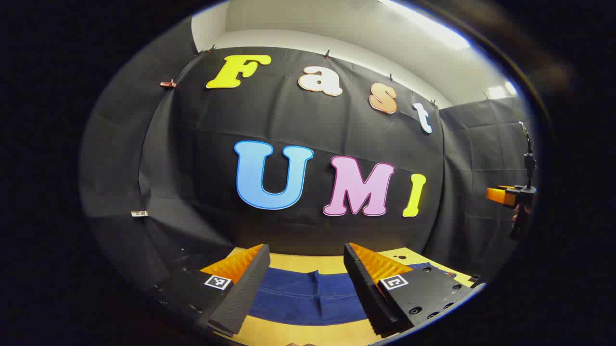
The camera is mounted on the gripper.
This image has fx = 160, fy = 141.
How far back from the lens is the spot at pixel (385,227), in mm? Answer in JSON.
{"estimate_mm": 779}
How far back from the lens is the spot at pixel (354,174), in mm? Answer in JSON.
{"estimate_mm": 729}
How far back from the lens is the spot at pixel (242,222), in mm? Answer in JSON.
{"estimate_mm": 668}
